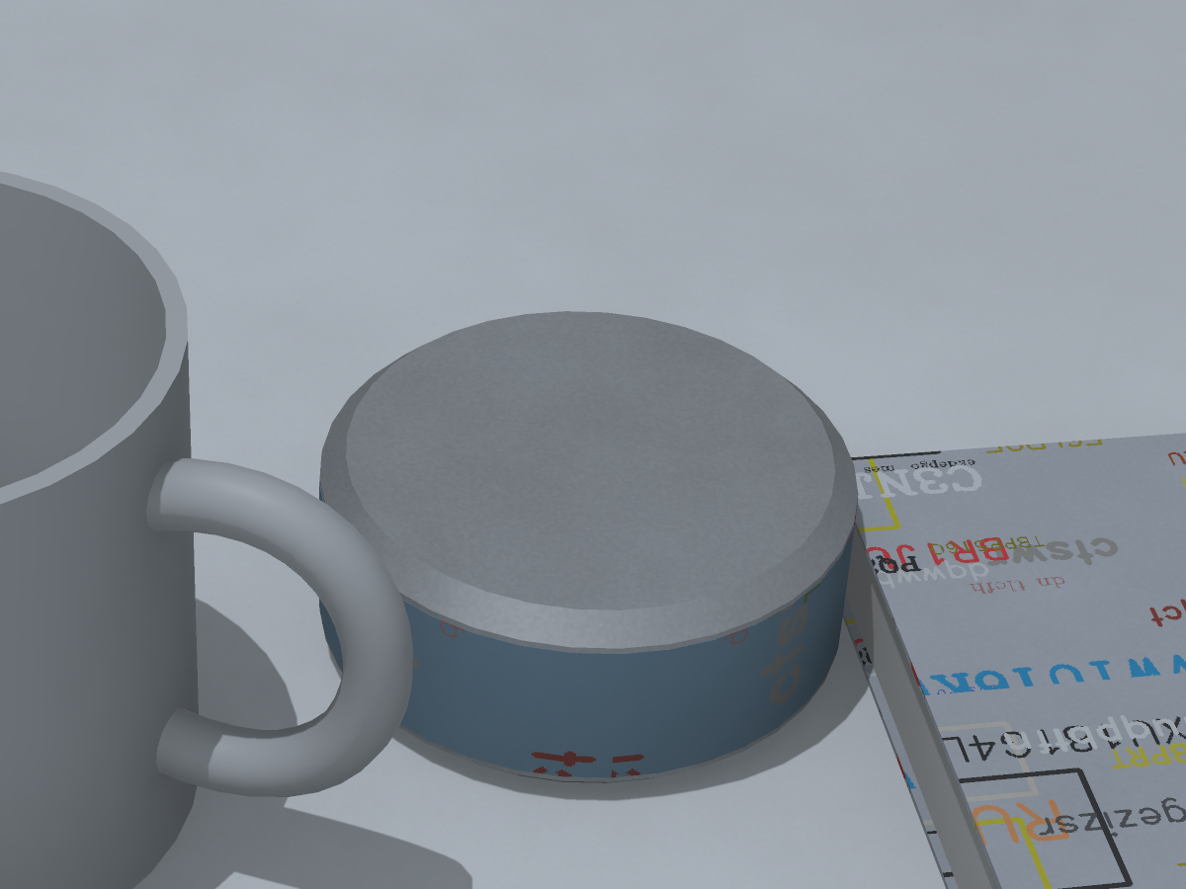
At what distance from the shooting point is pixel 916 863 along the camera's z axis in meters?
0.484

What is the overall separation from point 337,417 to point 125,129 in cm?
14.7

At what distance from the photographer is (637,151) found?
64.0 centimetres

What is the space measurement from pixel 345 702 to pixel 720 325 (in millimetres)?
169

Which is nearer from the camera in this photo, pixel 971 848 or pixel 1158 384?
pixel 971 848

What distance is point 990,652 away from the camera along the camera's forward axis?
0.492m

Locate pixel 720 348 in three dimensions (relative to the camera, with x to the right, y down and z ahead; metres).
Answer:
(0.021, -0.016, 0.527)

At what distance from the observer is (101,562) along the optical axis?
430 mm

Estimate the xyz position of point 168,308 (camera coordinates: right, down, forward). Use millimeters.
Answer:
(-59, -19, 447)

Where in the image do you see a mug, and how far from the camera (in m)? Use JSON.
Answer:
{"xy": [129, 567], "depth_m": 0.436}

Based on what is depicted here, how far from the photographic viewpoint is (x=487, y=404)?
51.2 cm

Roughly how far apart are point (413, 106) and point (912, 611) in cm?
19.8

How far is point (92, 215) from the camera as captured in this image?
46.5 cm

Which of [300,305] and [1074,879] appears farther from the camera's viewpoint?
[300,305]

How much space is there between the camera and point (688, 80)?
664 mm

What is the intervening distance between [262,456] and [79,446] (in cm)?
6.5

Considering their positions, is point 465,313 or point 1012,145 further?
point 1012,145

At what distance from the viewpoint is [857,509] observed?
1.703 feet
